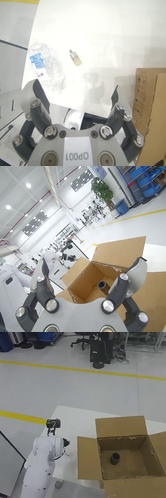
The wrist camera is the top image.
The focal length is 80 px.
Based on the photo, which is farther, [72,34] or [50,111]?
[50,111]

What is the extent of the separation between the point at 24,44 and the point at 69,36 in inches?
35.61

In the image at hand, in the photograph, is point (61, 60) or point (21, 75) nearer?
point (61, 60)

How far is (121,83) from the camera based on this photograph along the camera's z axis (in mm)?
301

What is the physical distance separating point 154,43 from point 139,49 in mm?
68

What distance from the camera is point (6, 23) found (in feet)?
2.527

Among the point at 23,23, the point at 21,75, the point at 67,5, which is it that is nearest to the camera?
the point at 67,5

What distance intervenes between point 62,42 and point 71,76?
132 millimetres

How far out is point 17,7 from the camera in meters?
0.738

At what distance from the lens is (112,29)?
266 mm

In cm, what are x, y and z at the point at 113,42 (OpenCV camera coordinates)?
(11.2, -14.9, 27.4)

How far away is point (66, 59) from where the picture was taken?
0.932 ft

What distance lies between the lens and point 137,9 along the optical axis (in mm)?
250

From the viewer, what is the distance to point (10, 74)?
0.536m

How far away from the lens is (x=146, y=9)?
0.249 m

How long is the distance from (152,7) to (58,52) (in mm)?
402

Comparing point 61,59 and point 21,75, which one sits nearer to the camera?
point 61,59

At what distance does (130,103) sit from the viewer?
0.317 m

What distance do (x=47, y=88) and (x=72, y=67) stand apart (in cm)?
13.0

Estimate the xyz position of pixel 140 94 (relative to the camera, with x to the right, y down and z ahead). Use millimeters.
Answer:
(209, 44, 270)

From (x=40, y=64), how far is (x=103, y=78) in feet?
0.746

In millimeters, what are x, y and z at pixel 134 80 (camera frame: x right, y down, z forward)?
(207, -8, 300)

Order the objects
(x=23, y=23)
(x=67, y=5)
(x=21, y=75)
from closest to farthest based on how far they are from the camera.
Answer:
(x=67, y=5) < (x=21, y=75) < (x=23, y=23)
